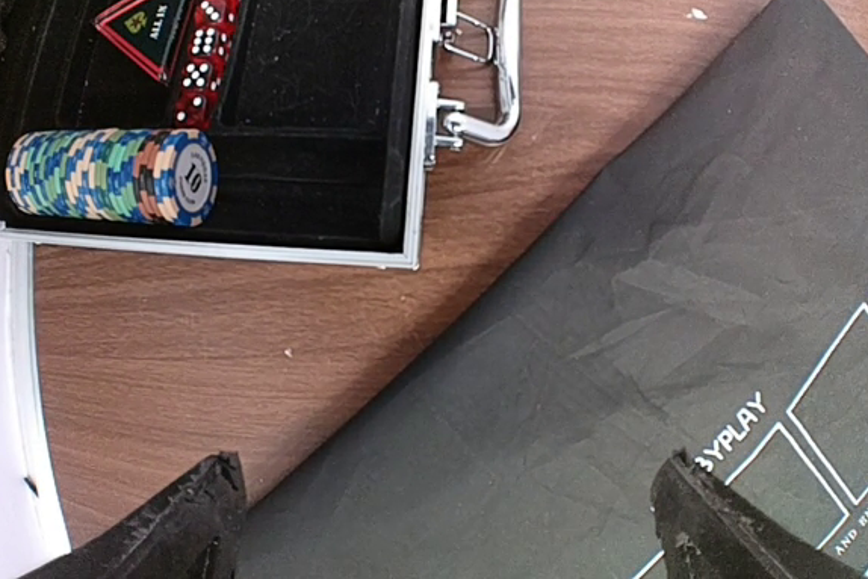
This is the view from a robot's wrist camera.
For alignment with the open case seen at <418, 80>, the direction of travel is left.
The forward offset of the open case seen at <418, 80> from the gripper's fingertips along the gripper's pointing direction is 0.128 m.
